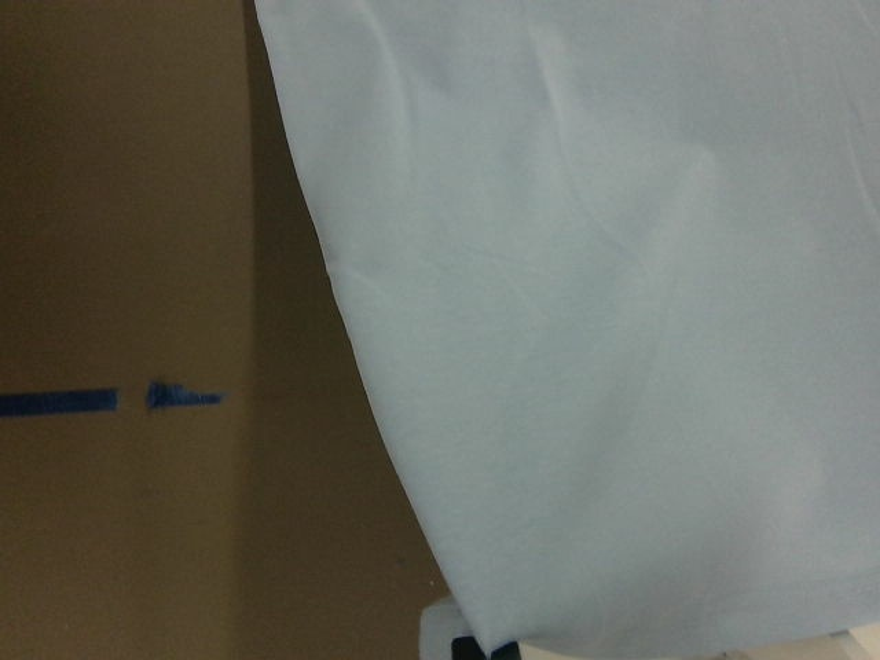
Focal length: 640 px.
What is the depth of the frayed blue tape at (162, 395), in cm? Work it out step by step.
Real size ≈ 3.5 cm
Edge pixels: (147, 395), (224, 395)
Size in the image = 224 - 147 = 77 px
Depth = focal length × real size / size in the image = 640 × 3.5 / 77 = 29.1 cm
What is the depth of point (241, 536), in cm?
31.0
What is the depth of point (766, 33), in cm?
35.0
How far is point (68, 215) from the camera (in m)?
0.293
